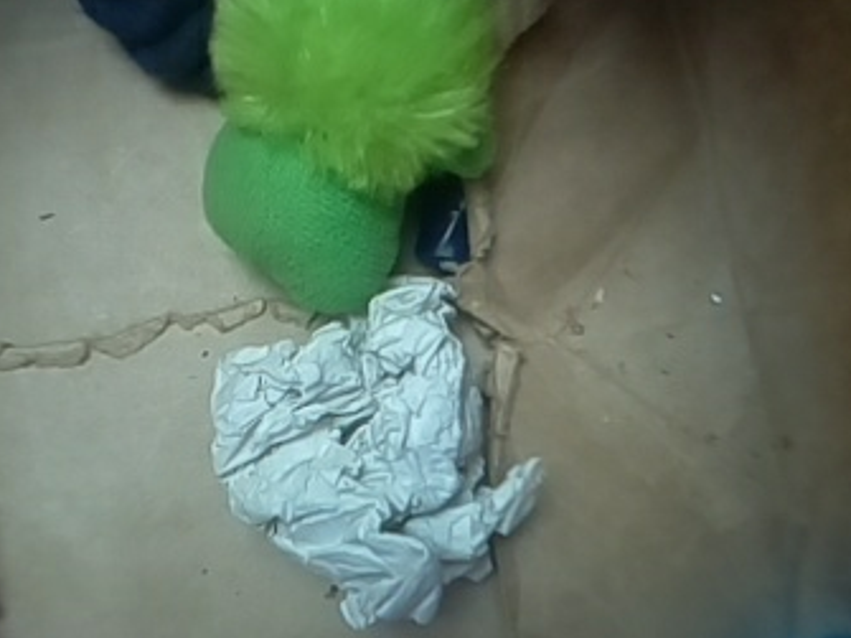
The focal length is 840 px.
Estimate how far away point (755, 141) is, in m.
0.163
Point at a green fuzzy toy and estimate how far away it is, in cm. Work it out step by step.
Position in the image: (351, 52)
Edge pixels: (211, 55), (492, 71)
Span in the image = sqrt((492 - 211)^2 + (71 - 55)^2) = 281 px
Physical span: about 4.5 cm
Depth = focal length * physical span / span in the image = 840 * 4.5 / 281 = 13.5 cm
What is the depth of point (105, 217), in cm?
16.8
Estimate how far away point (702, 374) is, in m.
0.172
